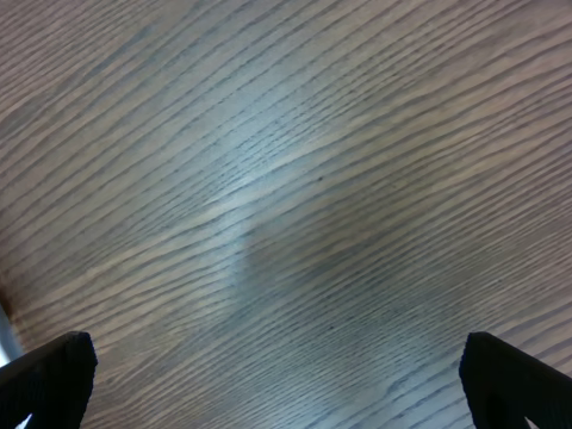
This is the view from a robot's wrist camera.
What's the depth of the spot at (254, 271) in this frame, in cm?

25.6

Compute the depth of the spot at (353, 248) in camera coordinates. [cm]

25.3

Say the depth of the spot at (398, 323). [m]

0.256

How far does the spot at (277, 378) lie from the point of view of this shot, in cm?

26.1

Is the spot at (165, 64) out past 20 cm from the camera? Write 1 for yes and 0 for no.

1

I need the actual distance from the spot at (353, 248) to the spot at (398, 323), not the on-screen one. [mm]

58

